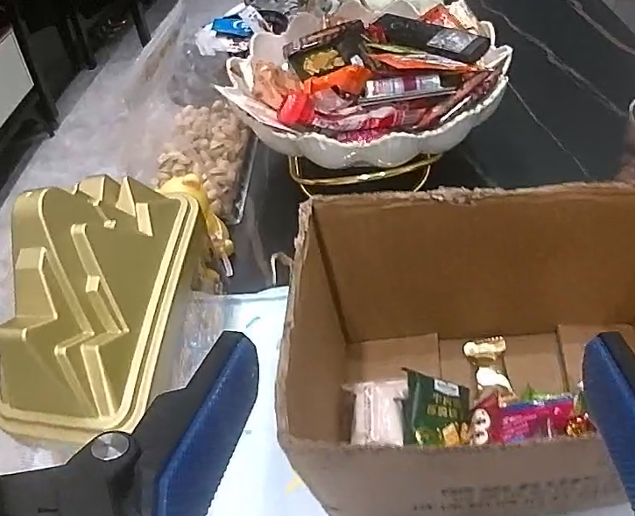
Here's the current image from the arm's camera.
How much more distant than the open cardboard box near (515, 305) is the spot at pixel (193, 144)? Give it in cm. Round it. Don't use digits.
Answer: twenty-five centimetres
How much more distant than the spot at pixel (377, 411) is the tiered snack bowl near (375, 95)? Give it in cm. Round it. Don't use digits.
Answer: twelve centimetres
How much more distant than the spot at pixel (469, 339) is the spot at pixel (462, 92)? Give it in cm. Round it. Don't use digits.
Answer: seven centimetres
How much more distant than the spot at pixel (343, 502) is the spot at pixel (240, 462)? Give it in cm. Round it. Don't use digits.
Answer: nine centimetres
distance from camera to the spot at pixel (173, 478)? Give it in cm. Round it. Don't use digits.
Answer: eight centimetres
Now find how far the spot at pixel (343, 502) is from the tiered snack bowl near (375, 95). Give it in cm. Round it. Don't use digits.
Answer: thirty-three centimetres
How far are the open cardboard box near (515, 305) and the spot at pixel (469, 339) from each other? Give it in cm. Round it. Don't use digits.
Answer: five centimetres
Find the distance between the spot at pixel (377, 411) and the spot at pixel (193, 144). Give it in cm. Round it. Don't use digits.
Answer: forty centimetres
